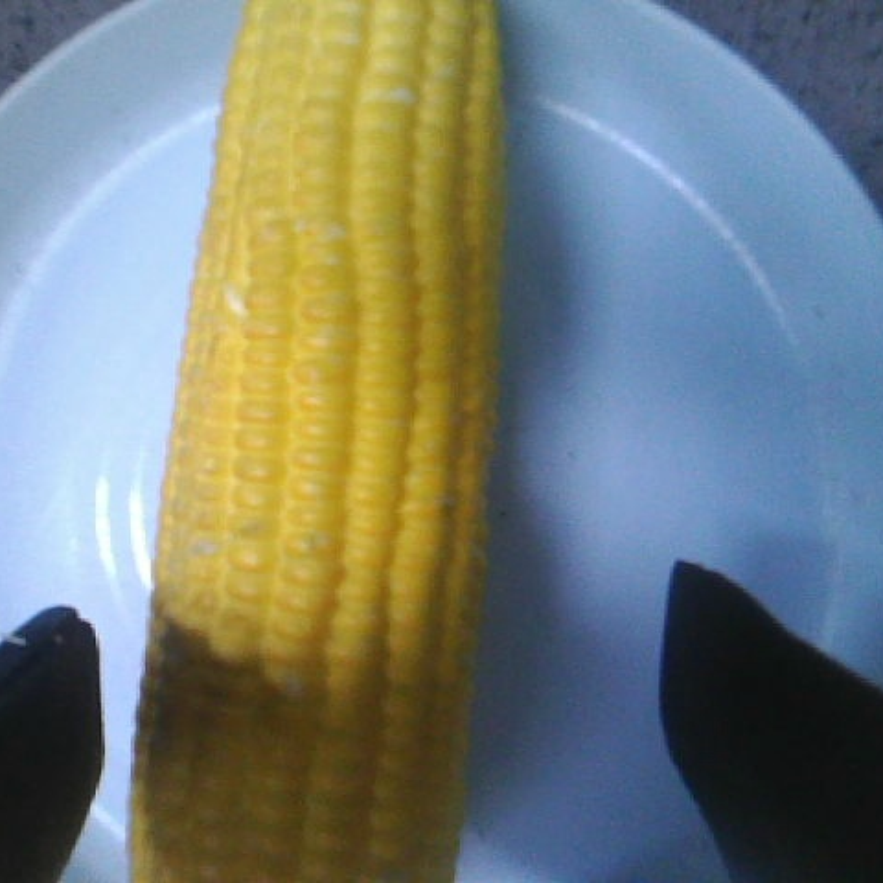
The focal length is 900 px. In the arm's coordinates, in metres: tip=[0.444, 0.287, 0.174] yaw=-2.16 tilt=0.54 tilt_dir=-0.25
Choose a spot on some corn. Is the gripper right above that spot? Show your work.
Corn: at (298, 744)
Going straight down, the gripper lands at: (392, 668)
Offset right in the image ≈ -0.011 m
Offset up in the image ≈ -0.009 m
Image right, in the arm's axes = (cos(yaw), sin(yaw)) = (cos(-2.16), sin(-2.16)) = (-0.556, -0.831)
Image up, in the arm's axes = (-sin(yaw), cos(yaw)) = (0.831, -0.556)
Move = offset right · image right + offset up · image up = -0.011 · (-0.556, -0.831) + (-0.009) · (0.831, -0.556) = (-0.001, 0.014) m
Target = tip + move = (0.444, 0.287) + (-0.001, 0.014) = (0.443, 0.301) m
Length of the move = √((-0.001)² + 0.014²) = 0.014 m
Lined up (within 0.02 m)? 0.014 < 0.02, so yes
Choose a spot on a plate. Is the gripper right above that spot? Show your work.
Plate: at (725, 387)
Going straight down, the gripper lands at: (392, 668)
Offset right in the image ≈ 0.049 m
Offset up in the image ≈ 0.041 m
Image right, in the arm's axes = (cos(yaw), sin(yaw)) = (cos(-2.16), sin(-2.16)) = (-0.556, -0.831)
Image up, in the arm's axes = (-sin(yaw), cos(yaw)) = (0.831, -0.556)
Move = offset right · image right + offset up · image up = 0.049 · (-0.556, -0.831) + 0.041 · (0.831, -0.556) = (0.007, -0.064) m
Target = tip + move = (0.444, 0.287) + (0.007, -0.064) = (0.451, 0.223) m
Length of the move = √(0.007² + (-0.064)²) = 0.064 m
Lined up (within 0.02 m)? 0.064 ≥ 0.02, so no
